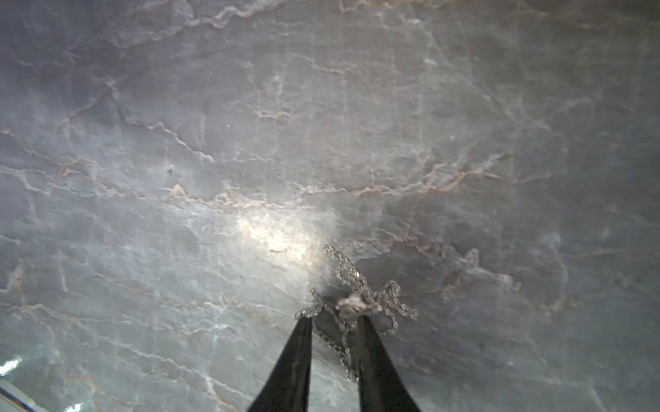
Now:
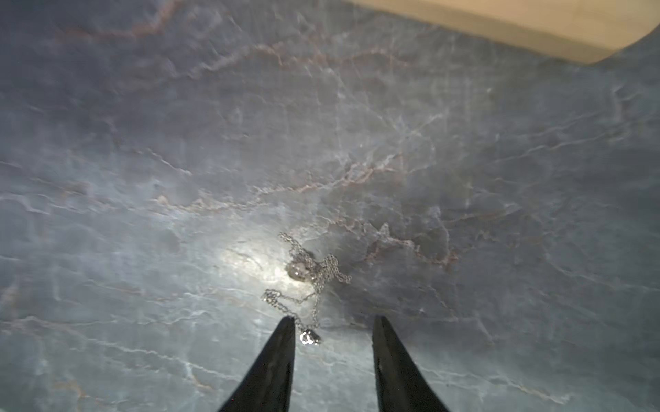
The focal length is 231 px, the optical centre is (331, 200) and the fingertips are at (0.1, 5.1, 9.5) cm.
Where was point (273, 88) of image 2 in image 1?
[329, 46]
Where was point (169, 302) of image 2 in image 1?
[188, 311]
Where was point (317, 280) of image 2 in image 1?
[371, 309]
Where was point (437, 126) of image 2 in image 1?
[577, 116]
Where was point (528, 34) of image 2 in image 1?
out of view
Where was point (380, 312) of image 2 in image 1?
[452, 358]
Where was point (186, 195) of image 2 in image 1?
[208, 186]
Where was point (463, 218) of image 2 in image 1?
[594, 254]
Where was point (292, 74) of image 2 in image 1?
[358, 25]
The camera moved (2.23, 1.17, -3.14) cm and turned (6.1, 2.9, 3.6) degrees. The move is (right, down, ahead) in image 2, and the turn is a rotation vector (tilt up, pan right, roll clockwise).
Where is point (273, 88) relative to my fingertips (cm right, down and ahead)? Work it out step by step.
In image 1: (329, 46)
Lens distortion: small
Corrected for the turn = (329, 46) rotated by (-6.1, -2.9, -3.6) degrees = (309, 80)
Shift in x = 309 − 273 = 36 px
Pixels from centre = 309 − 331 = -22 px
Depth = (focal length × move right − pixels from centre × move ahead) ÷ shift = (231 × 2.23 − (-22) × (-3.14)) ÷ 36 = (515.13 − 69.08) ÷ 36 = 446.05 ÷ 36 = 12.4 cm
Right of the camera ≈ -3.1 cm
Down from the camera ≈ -5.6 cm
Offset = (right, down, depth) − fingertips = (-3.1, -5.6, 12.4) − (0.1, 5.1, 9.5) = (-3.2, -10.7, 2.9) cm
Would closing now pinch that exact spot? no
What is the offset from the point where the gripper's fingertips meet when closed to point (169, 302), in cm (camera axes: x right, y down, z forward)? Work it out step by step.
In image 1: (188, 311)
Lens distortion: small
Corrected for the turn = (188, 311) rotated by (-6.1, -2.9, -3.6) degrees = (170, 358)
Shift in y = 358 − 302 = 56 px
Pixels from centre = 358 − 200 = 158 px
Depth = (focal length × move down − pixels from centre × move ahead) ÷ shift = (231 × 1.17 − 158 × (-3.14)) ÷ 56 = (270.27 − (-496.12)) ÷ 56 = 766.39 ÷ 56 = 13.7 cm
Right of the camera ≈ -9.6 cm
Down from the camera ≈ 5.7 cm
Offset = (right, down, depth) − fingertips = (-9.6, 5.7, 13.7) − (0.1, 5.1, 9.5) = (-9.7, 0.6, 4.2) cm
Would closing now pinch that exact spot? no
